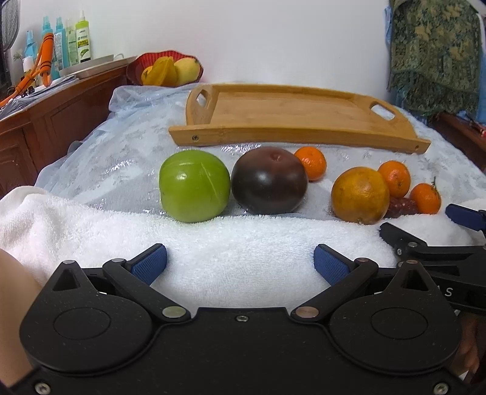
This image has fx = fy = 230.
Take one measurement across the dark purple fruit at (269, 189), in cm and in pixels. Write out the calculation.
True size ≈ 5.9 cm
Edges: (269, 146), (269, 214)
Size in pixels = 214 - 146 = 68 px
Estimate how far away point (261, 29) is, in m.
0.60
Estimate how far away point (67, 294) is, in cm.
5.5
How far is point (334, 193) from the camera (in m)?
0.18
